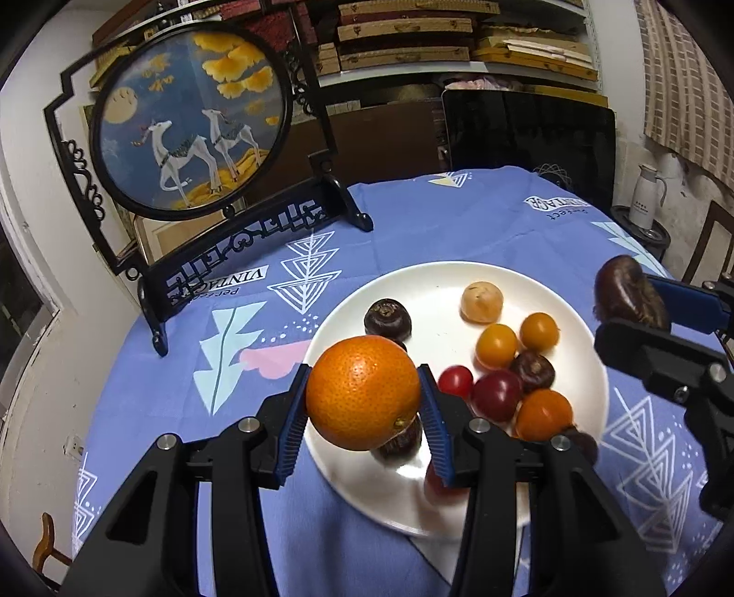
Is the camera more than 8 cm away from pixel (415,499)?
Yep.
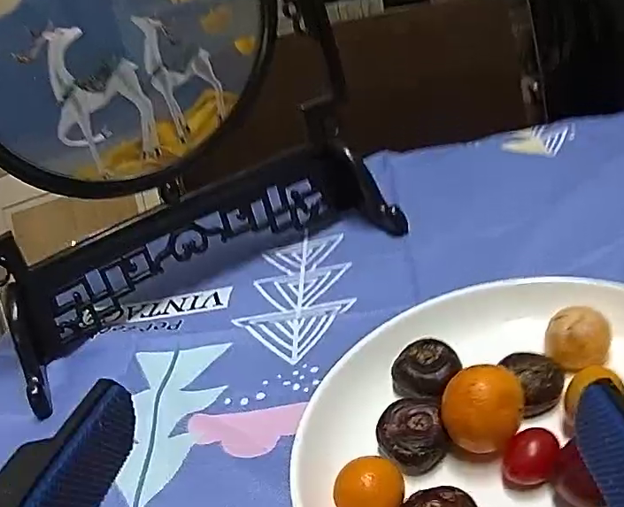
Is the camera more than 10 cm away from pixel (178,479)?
Yep.
